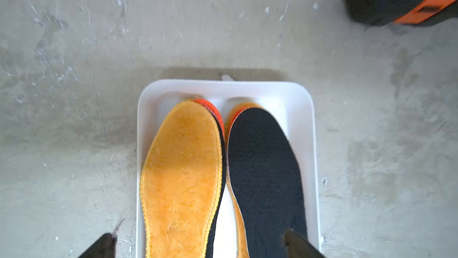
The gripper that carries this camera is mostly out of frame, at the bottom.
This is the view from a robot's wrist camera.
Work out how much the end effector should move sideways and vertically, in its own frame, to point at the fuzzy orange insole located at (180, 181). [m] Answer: It's 0.02 m to the left and 0.04 m down in the gripper's frame.
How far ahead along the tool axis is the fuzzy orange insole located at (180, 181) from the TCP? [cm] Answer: It's 9 cm.
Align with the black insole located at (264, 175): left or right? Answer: Right.
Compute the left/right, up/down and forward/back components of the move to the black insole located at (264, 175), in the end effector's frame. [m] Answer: The TCP reaches the black insole located at (264, 175) after a tool-frame translation of 0.07 m to the right, 0.04 m down and 0.11 m forward.
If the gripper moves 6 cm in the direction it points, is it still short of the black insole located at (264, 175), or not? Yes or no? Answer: Yes.
